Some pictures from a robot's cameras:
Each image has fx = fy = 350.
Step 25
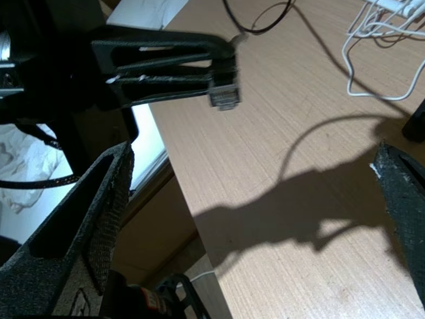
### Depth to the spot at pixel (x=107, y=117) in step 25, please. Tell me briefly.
The camera is 18.9 centimetres from the spot at pixel (x=107, y=117) in step 25.

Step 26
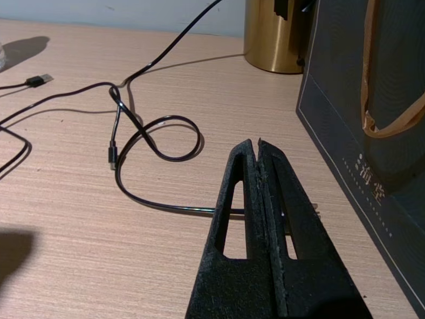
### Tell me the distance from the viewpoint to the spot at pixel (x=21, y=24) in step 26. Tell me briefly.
62.6 centimetres or so.

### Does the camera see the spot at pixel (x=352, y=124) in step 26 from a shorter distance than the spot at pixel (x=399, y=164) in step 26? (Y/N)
N.

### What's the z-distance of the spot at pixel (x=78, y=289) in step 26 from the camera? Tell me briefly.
25.6 centimetres.

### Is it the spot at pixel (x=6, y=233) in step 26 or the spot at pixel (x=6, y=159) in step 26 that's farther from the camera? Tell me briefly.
The spot at pixel (x=6, y=159) in step 26 is farther.

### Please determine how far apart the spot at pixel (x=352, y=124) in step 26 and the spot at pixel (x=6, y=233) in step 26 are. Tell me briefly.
About 30.5 centimetres, straight-line.

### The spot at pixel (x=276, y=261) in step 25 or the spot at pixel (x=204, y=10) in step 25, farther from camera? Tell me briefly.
My answer is the spot at pixel (x=204, y=10) in step 25.

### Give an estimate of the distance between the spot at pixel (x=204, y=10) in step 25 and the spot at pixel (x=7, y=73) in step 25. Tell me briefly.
Just about 80.7 centimetres.

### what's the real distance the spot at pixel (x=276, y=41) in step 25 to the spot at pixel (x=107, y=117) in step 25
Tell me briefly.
Around 50.9 centimetres, point to point.

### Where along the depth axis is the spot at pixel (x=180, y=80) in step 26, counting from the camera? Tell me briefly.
Its depth is about 48.4 centimetres.

